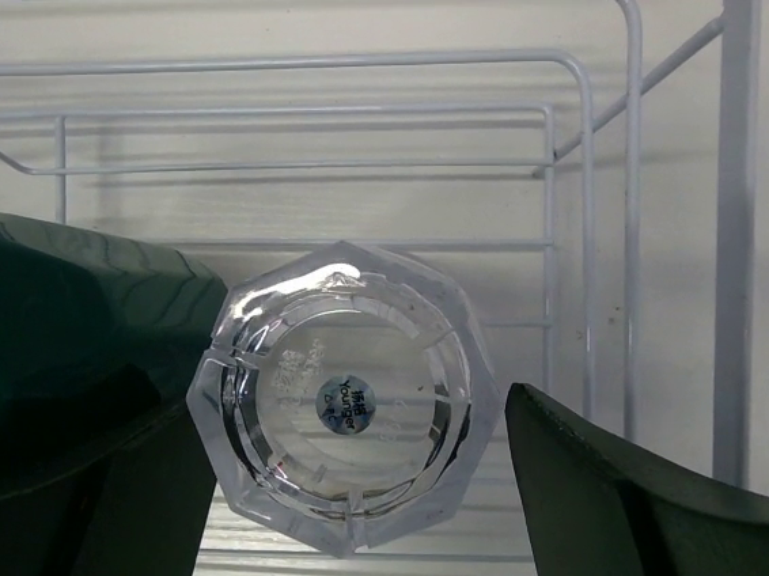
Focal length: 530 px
[request] how far is the dish rack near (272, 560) off the gripper centerline, left or right? No need to be exact.
[reply] 44 mm to the left.
[request] Depth to the dish rack, please. No need to be exact.
[reply] 229 mm.
